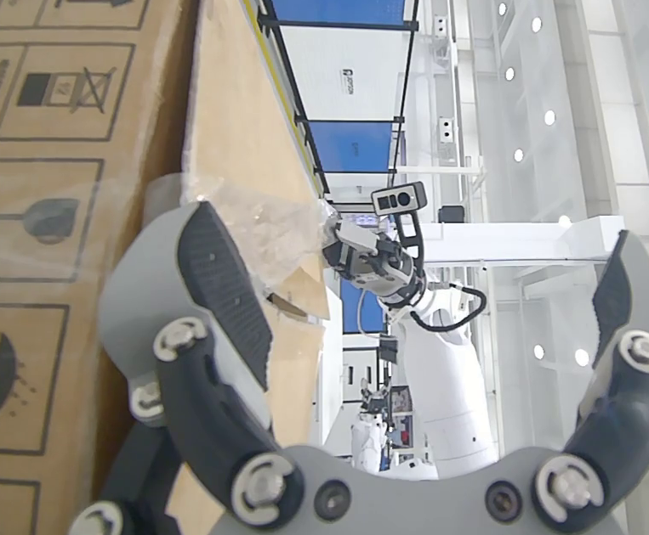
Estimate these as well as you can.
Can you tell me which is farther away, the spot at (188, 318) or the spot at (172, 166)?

the spot at (172, 166)

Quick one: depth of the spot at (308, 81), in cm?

351.8 cm

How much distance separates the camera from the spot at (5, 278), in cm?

11.4 cm

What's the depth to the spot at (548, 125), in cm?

505.4 cm

